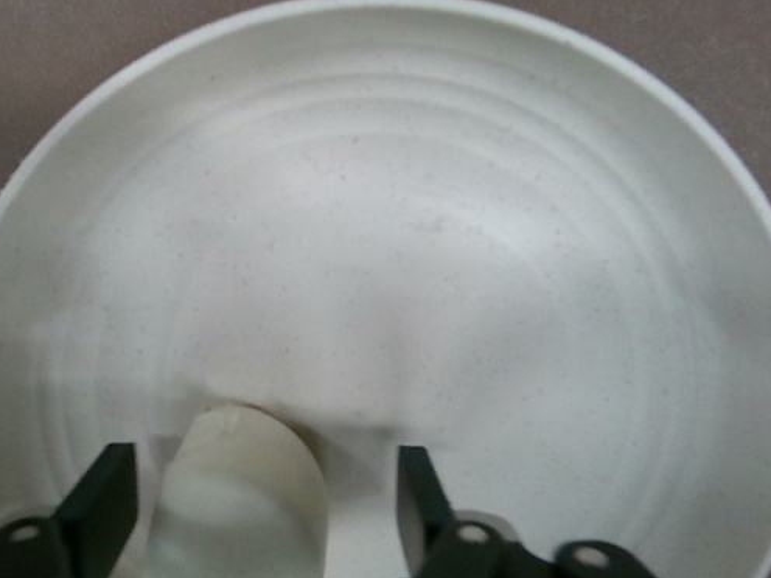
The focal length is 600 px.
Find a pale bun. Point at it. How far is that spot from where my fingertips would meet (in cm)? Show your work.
Where the fingertips would meet: pixel (265, 493), depth ≈ 16.4 cm
Pale bun: pixel (238, 510), depth ≈ 12.6 cm
Forward = object depth − fingertip depth = 12.6 − 16.4 = -3.8 cm
Right of the fingertips ≈ -0.3 cm
Down from the fingertips ≈ -1.1 cm
Straight-line distance = √(forward² + right² + down²) = √((-3.8)² + (-0.3)² + (-1.1)²) = 4.0 cm
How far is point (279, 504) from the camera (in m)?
0.128
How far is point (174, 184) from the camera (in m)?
0.143
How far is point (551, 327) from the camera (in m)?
0.149
